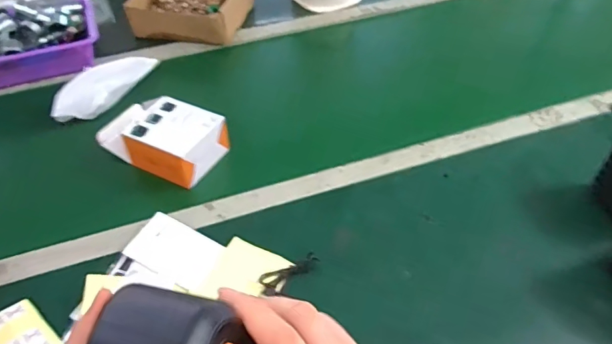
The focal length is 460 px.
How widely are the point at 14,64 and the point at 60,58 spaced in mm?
77

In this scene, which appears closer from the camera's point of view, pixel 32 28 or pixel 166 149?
pixel 166 149

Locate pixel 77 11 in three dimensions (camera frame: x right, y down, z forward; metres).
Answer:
(-0.448, -0.314, 0.886)

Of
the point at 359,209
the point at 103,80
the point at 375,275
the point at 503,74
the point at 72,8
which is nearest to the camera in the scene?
the point at 375,275

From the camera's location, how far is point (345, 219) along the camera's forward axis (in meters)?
0.579

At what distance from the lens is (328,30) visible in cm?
104.3

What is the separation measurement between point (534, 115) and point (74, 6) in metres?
0.866

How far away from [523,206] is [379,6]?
2.037 ft

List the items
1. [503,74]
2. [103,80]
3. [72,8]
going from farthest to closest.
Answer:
[503,74]
[72,8]
[103,80]

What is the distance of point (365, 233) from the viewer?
1.838 ft

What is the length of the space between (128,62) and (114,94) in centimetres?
7.3

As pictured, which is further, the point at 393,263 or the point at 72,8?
the point at 72,8

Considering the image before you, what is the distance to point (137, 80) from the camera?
810 millimetres

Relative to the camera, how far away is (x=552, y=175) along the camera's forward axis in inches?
24.18

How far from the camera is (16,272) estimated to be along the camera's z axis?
1.769ft

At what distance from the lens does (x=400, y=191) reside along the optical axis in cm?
61.4

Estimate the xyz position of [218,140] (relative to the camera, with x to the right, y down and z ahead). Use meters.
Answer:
(-0.130, -0.047, 0.673)

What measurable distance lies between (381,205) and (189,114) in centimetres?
30.3

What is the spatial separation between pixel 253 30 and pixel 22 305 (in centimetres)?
70.1

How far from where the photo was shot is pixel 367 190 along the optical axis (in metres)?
0.620

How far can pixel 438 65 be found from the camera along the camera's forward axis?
122.3cm

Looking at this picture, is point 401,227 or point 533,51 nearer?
point 401,227

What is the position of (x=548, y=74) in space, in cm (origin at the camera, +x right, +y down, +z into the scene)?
(65.2, -26.1, 129.8)
